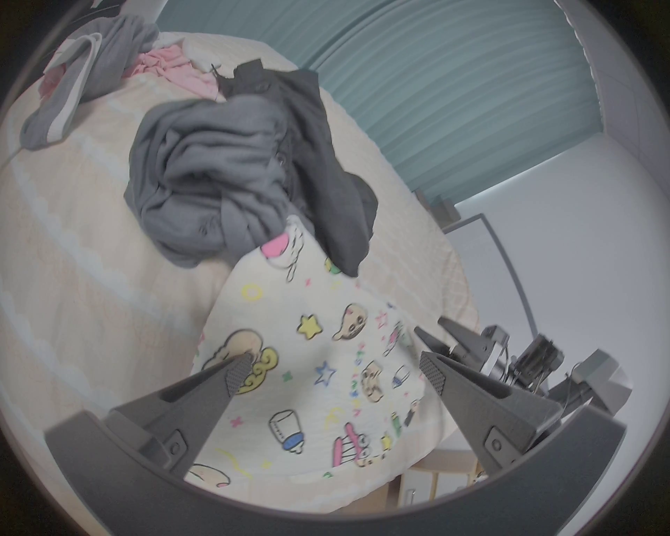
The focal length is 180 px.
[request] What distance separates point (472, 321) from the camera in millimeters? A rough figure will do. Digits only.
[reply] 780
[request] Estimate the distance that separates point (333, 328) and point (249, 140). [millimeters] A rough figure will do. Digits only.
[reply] 159
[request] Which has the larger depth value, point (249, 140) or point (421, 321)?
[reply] point (421, 321)
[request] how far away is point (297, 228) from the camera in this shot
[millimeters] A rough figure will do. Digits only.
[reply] 134
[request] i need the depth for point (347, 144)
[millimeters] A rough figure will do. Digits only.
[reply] 566
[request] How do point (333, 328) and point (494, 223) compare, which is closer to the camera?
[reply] point (333, 328)
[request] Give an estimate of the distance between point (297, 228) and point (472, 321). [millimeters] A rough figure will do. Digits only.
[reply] 1033
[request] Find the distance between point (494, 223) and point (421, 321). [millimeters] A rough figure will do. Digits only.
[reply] 1446
